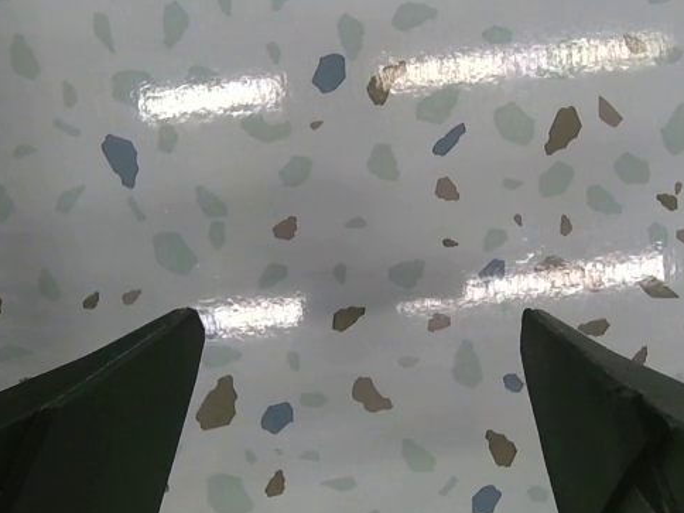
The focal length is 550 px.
Is the spot at pixel (x=181, y=492) in excess of 110 millimeters from the lens? (yes/no)
yes

Would you say the spot at pixel (x=474, y=475) sits under 100 millimeters away from the camera? (yes/no)
no

Q: distance between the spot at pixel (x=510, y=417) and the spot at pixel (x=181, y=492)?
148 millimeters

How far into the scene is the spot at pixel (x=339, y=479), counting from the camera?
247 millimeters

Would the spot at pixel (x=510, y=417) be farther from the viewpoint than the spot at pixel (x=635, y=60)? (yes/no)
yes

Find the depth of the spot at pixel (x=430, y=171).
218 millimeters

Please report the distance between the lens and the spot at pixel (x=633, y=139).
211 millimeters

